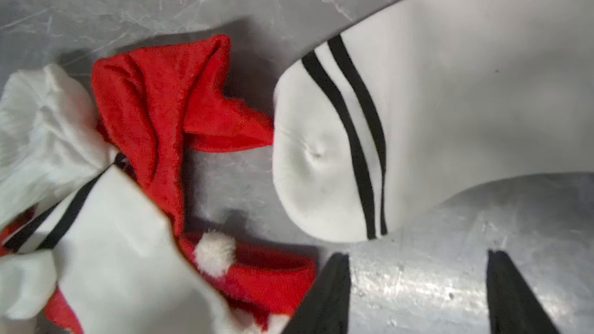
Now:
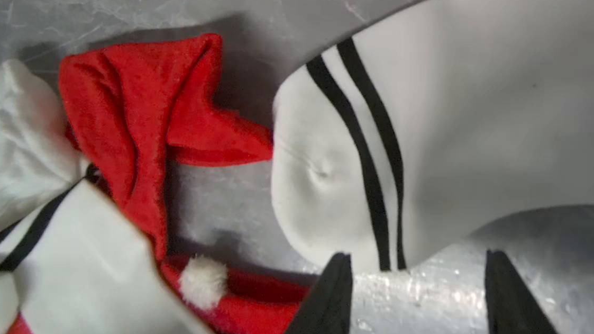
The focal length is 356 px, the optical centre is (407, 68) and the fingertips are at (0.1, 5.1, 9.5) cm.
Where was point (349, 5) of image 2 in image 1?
[338, 6]
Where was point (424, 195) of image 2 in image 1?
[404, 170]
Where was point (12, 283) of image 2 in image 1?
[52, 260]
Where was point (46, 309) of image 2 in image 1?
[80, 282]
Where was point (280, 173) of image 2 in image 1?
[279, 153]
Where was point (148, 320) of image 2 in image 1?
[168, 289]
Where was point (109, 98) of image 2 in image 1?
[134, 94]
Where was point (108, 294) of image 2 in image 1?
[133, 267]
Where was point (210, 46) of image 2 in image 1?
[219, 45]
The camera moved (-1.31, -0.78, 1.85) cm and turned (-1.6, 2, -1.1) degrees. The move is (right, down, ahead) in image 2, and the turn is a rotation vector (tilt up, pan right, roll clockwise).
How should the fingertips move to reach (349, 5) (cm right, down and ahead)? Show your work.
Match in image 1: (338, 6)
Lens distortion: small
Without the rotation = (338, 6) rotated by (1.6, -2, 1.1) degrees = (326, -6)
Parallax in x = 326 − 349 = -23 px
Pixels from centre = 326 − 407 = -81 px
Depth = (focal length × move right − pixels from centre × move ahead) / parallax = (356 × (-1.31) − (-81) × 1.85) / (-23) = (-466.36 − (-149.85)) / (-23) = -316.51 / (-23) = 13.8 cm
Right of the camera = (x − centre x) × depth / focal length = (349 − 407) × 13.8 / 356 = -2.2 cm
Down from the camera = (y − centre y) × depth / focal length = (5 − 68) × 13.8 / 356 = -2.4 cm
From the fingertips = (right, down, depth) − fingertips = (-2.2, -2.4, 13.8) − (0.1, 5.1, 9.5) = (-2.3, -7.5, 4.3) cm
Would the fingertips close on that exact spot? no
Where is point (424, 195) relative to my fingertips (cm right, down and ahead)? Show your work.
Match in image 1: (404, 170)
Lens distortion: small
Without the rotation = (404, 170) rotated by (1.6, -2, 1.1) degrees = (390, 159)
Parallax in y = 159 − 195 = -36 px
Pixels from centre = 159 − 68 = 91 px
Depth = (focal length × move down − pixels from centre × move ahead) / parallax = (356 × (-0.78) − 91 × 1.85) / (-36) = (-277.68 − 168.35) / (-36) = -446.03 / (-36) = 12.4 cm
Right of the camera ≈ 0.6 cm
Down from the camera ≈ 4.1 cm
From the fingertips = (right, down, depth) − fingertips = (0.6, 4.1, 12.4) − (0.1, 5.1, 9.5) = (0.5, -1.0, 2.9) cm
Would the fingertips close on that exact spot? no
